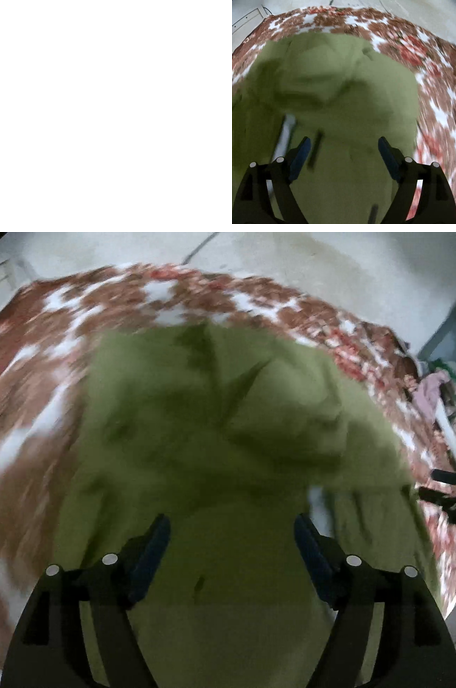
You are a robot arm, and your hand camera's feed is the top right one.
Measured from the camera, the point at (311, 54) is 0.266m away.
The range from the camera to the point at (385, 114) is 0.240m.
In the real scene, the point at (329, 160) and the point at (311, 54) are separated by 0.283m, point to point.
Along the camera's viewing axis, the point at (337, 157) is 0.202m out.
